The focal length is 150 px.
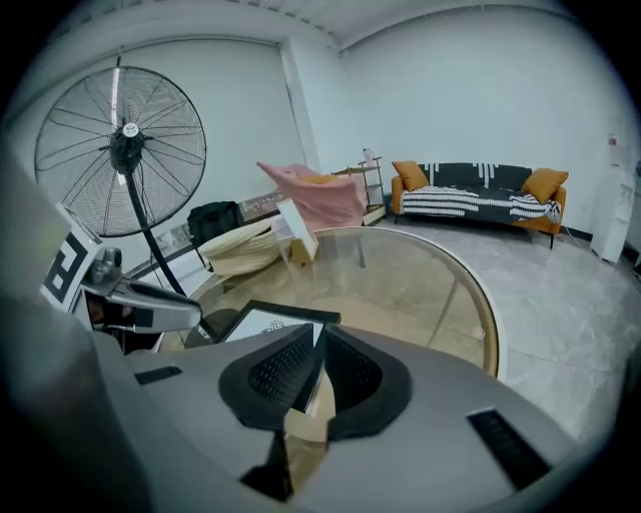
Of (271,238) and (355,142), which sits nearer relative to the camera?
(271,238)

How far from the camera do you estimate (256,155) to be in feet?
4.093

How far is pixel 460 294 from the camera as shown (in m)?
0.207

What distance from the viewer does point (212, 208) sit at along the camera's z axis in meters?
0.976

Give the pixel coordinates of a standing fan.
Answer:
(120, 136)

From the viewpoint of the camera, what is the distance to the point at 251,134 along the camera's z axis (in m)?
1.159

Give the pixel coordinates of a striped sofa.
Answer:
(476, 200)

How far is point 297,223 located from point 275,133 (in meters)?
1.566

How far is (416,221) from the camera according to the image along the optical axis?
1.589 m

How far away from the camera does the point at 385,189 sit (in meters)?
2.139

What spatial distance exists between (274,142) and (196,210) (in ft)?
3.324

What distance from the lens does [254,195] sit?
133.0cm

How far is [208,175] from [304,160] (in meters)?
1.042

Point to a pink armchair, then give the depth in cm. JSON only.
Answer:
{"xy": [315, 195], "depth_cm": 92.1}

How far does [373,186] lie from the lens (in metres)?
1.705

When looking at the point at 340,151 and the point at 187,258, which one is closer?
the point at 187,258

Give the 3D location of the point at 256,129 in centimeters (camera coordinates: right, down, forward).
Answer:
(-62.5, -119.3, 117.2)

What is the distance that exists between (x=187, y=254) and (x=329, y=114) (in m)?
2.059

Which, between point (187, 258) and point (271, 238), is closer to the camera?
point (271, 238)

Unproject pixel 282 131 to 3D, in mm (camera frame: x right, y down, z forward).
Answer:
(-408, -1292, 1347)
